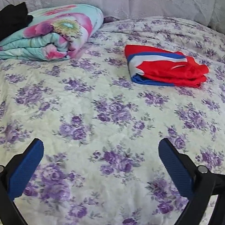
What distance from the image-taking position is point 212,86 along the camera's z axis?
359 millimetres

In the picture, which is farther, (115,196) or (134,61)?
(134,61)

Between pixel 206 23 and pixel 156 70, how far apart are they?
59.9cm

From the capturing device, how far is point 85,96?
25.9 centimetres

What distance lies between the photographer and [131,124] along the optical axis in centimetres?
23.0

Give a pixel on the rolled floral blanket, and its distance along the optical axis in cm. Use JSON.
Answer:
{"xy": [54, 32], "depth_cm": 29.4}

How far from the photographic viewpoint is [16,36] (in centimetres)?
29.8

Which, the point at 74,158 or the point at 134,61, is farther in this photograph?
the point at 134,61

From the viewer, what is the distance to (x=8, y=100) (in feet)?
0.689

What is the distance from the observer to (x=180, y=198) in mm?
142

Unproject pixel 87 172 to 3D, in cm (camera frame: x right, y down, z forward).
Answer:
(-3.0, 7.6, 16.4)

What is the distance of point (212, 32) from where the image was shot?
1.710 ft

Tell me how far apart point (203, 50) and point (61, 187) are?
720mm

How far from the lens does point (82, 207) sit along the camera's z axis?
129 millimetres

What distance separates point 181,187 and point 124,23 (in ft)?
2.136

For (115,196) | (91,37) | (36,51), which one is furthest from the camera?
(91,37)

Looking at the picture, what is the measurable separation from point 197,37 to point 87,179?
2.311ft

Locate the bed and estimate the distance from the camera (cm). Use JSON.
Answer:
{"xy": [98, 110], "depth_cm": 24.1}

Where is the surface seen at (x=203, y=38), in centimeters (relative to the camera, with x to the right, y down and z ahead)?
(45.3, -34.0, 50.2)

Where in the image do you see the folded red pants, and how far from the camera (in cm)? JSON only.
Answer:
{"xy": [165, 68], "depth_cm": 32.9}
